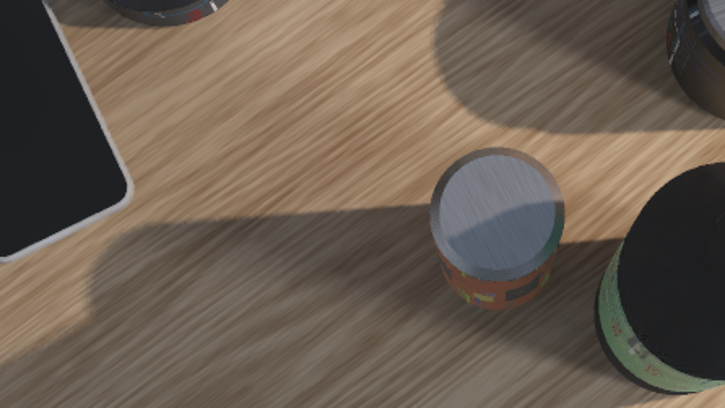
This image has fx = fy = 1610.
Depth comparison between the bottle near (720, 277) and the phone near (2, 91): which is farther? Format: JSON
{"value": "phone"}
Tell me: the spot at pixel (597, 330) or the spot at pixel (468, 210), which is nearer the camera? Format: JSON
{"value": "spot at pixel (468, 210)"}
In the actual world, the bottle near (720, 277) is how far from the spot at pixel (468, 210)? Use inches. Format: JSON
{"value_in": 5.6}
Work out how far the spot at pixel (241, 272) is from the camera's viewpoint. Use inches. Format: JSON
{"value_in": 30.1}
Say the depth of the spot at pixel (301, 184). Use inches. Format: JSON
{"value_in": 30.2}
How far do you reckon the phone near (2, 91) is from the spot at pixel (52, 47)? Use inches. Format: JSON
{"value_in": 1.2}
